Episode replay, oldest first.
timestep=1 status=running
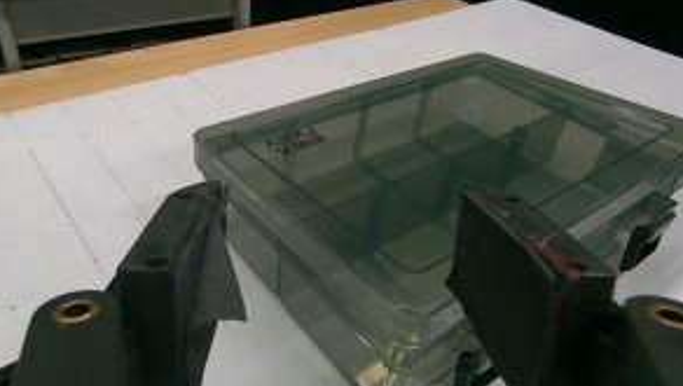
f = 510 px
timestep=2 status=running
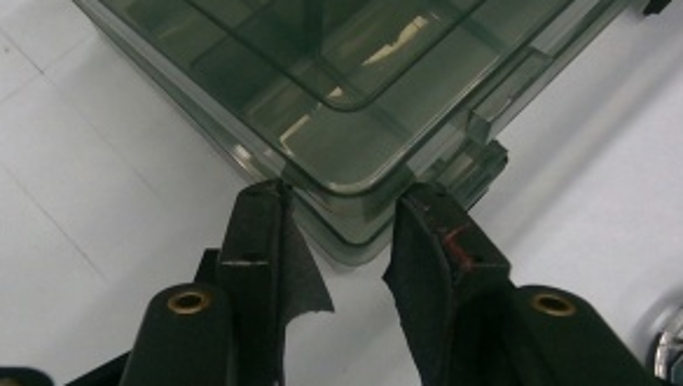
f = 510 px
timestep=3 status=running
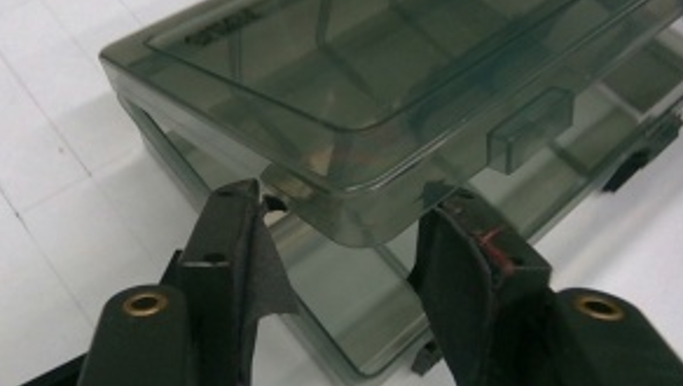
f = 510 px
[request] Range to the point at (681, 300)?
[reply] That's 20.9 cm.
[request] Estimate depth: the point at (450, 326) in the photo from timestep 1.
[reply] That's 15.3 cm.
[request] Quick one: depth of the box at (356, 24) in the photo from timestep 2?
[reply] I'd estimate 17.9 cm.
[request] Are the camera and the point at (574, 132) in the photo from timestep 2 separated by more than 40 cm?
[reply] No.
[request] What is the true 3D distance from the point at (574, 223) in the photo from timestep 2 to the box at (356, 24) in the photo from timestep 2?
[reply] Just about 9.6 cm.
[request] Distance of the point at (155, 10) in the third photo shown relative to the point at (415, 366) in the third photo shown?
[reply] Somewhere around 19.5 cm.
